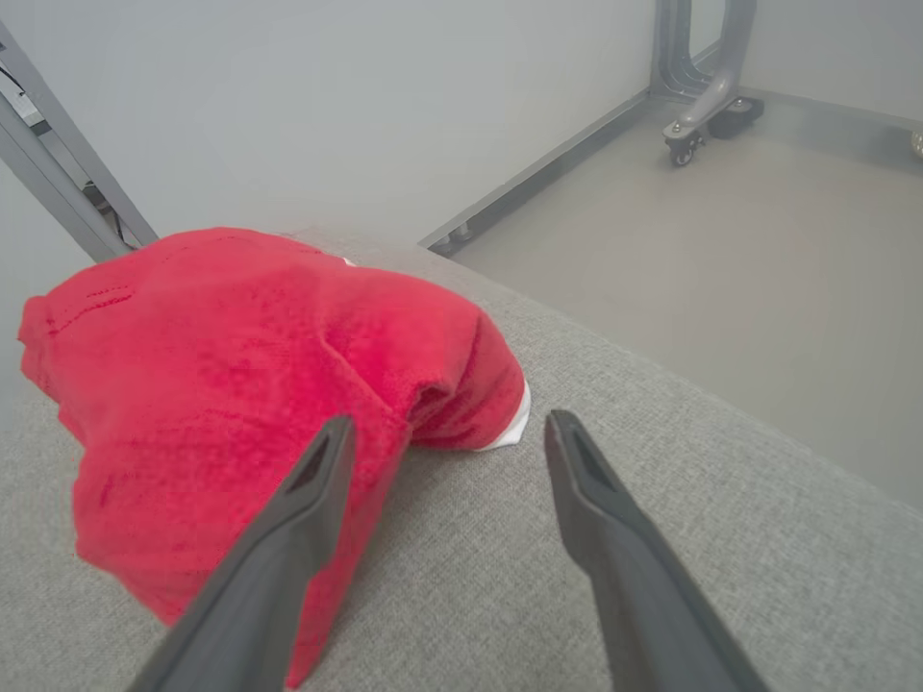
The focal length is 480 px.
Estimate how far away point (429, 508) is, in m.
0.156
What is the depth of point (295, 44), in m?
0.490
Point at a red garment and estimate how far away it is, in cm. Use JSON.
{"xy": [218, 339], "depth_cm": 13.6}
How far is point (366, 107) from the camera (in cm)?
57.4
